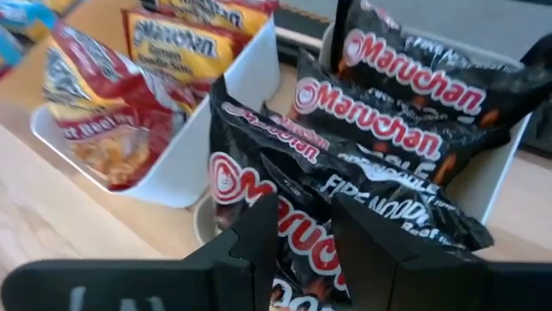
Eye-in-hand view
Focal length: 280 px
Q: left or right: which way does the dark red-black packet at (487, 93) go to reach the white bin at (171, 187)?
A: left
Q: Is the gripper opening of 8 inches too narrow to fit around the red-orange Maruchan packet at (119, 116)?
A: no
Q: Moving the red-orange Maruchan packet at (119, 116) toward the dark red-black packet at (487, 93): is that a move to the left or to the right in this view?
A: right
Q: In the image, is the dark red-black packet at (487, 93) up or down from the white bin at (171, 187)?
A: up
